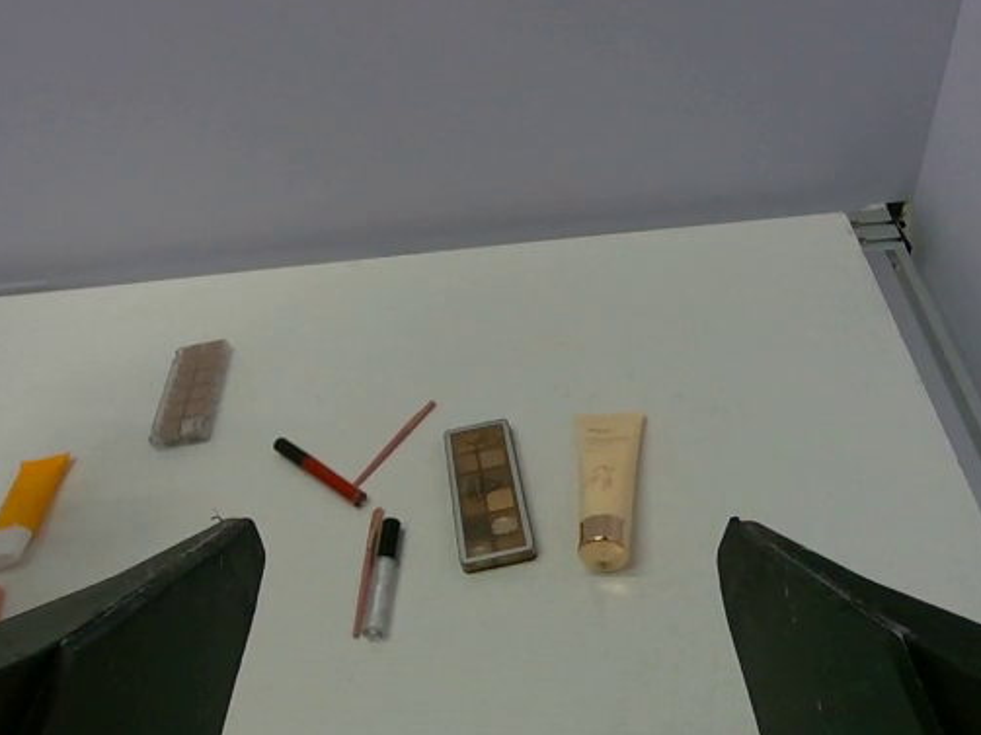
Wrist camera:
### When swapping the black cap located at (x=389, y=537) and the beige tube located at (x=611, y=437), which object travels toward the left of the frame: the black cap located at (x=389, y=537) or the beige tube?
The beige tube

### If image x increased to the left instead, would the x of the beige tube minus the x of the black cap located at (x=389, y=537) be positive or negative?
Negative

